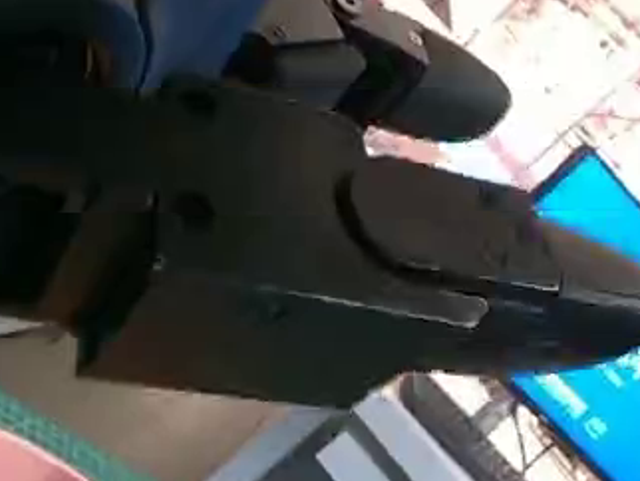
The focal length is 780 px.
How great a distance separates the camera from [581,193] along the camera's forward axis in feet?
3.723

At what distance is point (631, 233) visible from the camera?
3.820 feet

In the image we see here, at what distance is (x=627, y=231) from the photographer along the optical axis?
3.812 feet

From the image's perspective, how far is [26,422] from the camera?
487 mm

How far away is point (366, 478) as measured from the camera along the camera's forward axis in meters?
1.096
